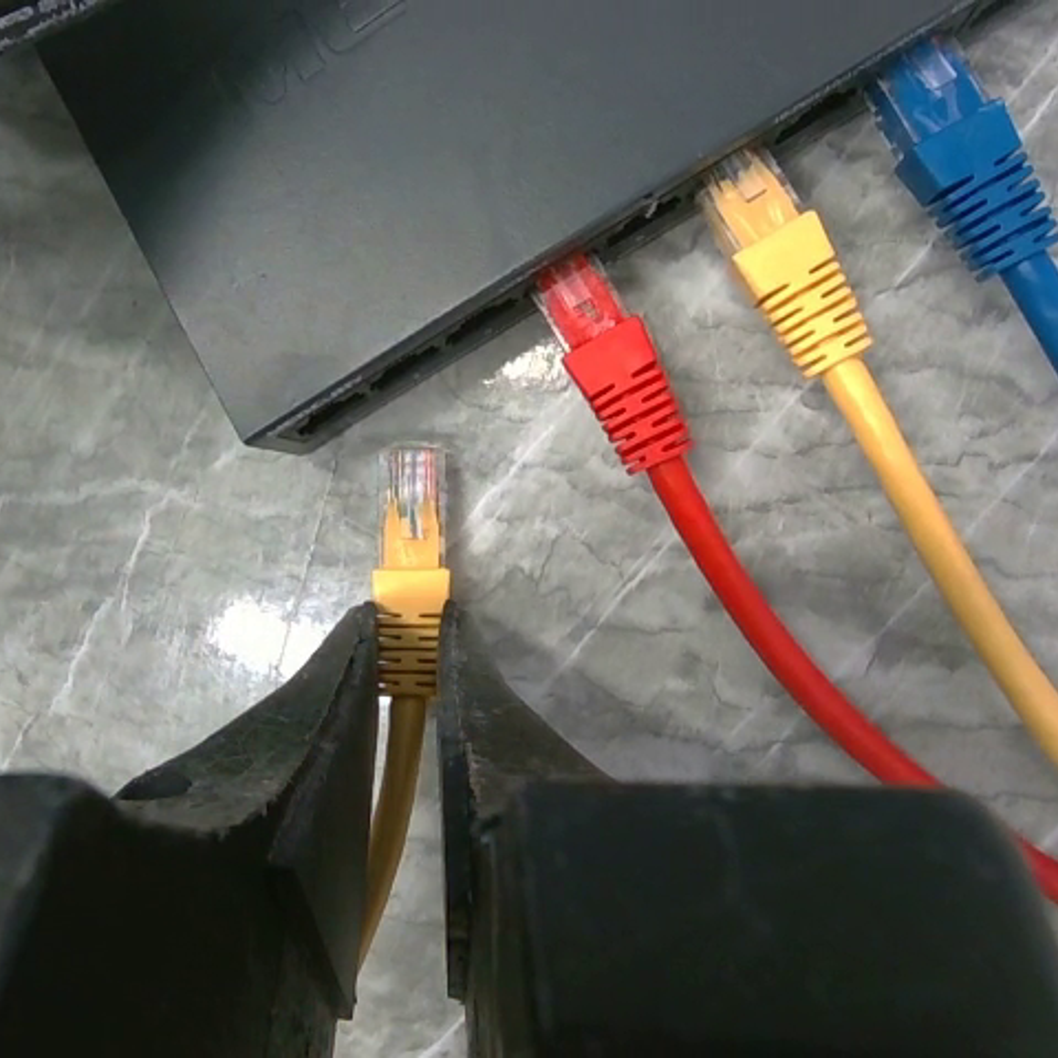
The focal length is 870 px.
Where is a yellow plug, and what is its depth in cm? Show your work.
Location: (779, 243)
Endpoints: (730, 157), (841, 361)
Size in the image = √((841 − 730)² + (361 − 157)²) = 232 px
Physical size ≈ 3.4 cm
Distance from the camera = focal length × physical size ÷ size in the image = 870 × 3.4 ÷ 232 = 12.8 cm
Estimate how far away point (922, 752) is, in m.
0.140
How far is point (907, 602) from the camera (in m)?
0.140
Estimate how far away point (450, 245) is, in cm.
13.0
